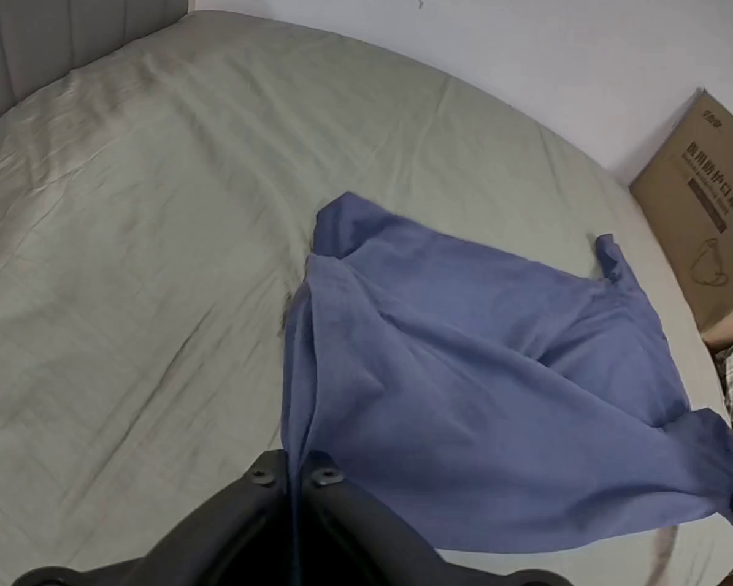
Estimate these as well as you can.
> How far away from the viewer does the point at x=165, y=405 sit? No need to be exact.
approx. 0.18 metres
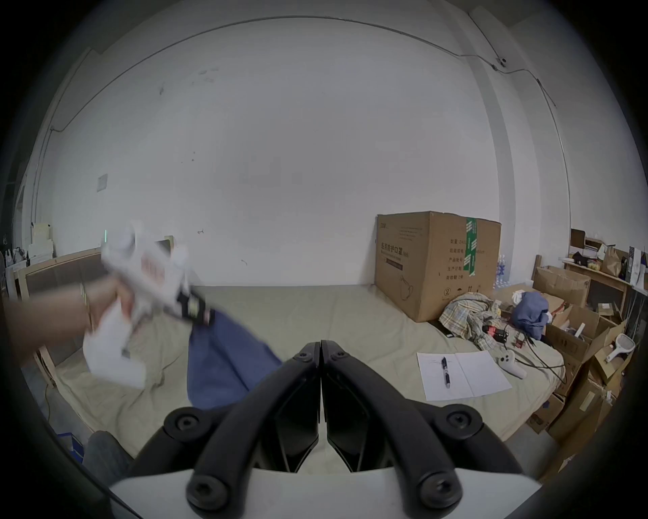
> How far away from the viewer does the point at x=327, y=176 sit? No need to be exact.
approx. 1.19 metres
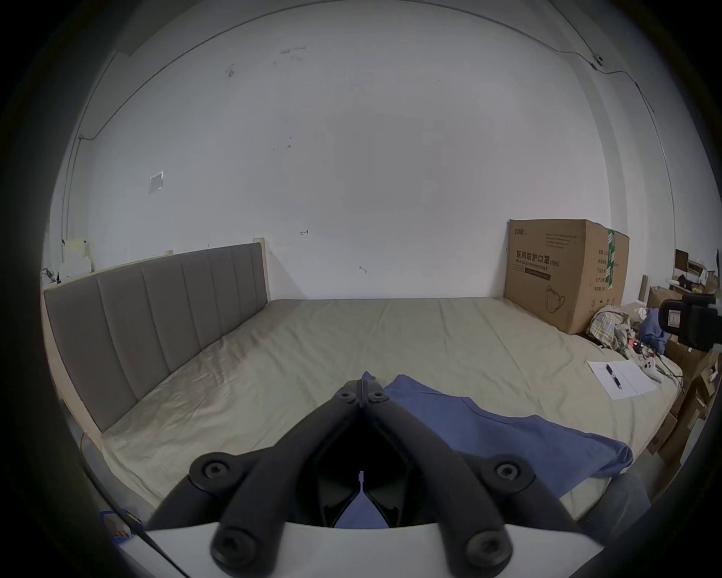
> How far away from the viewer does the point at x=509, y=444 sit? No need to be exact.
approx. 0.26 metres
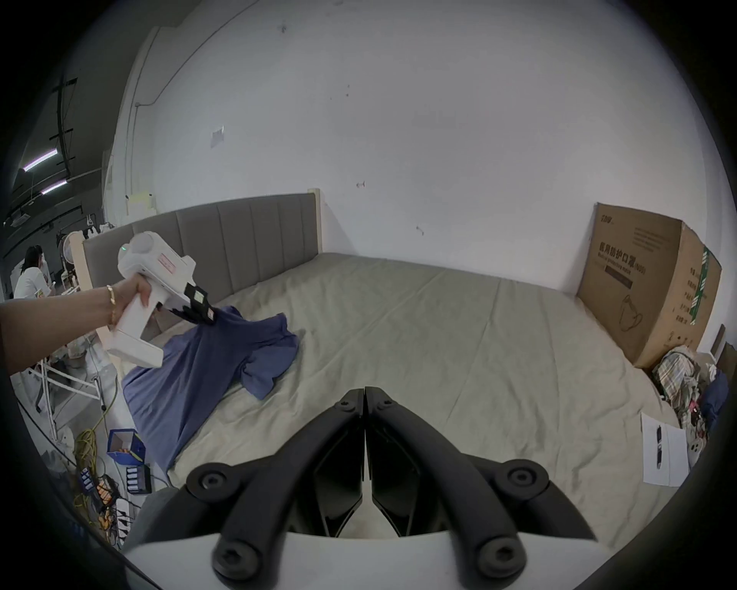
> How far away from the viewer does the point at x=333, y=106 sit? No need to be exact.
approx. 0.96 metres
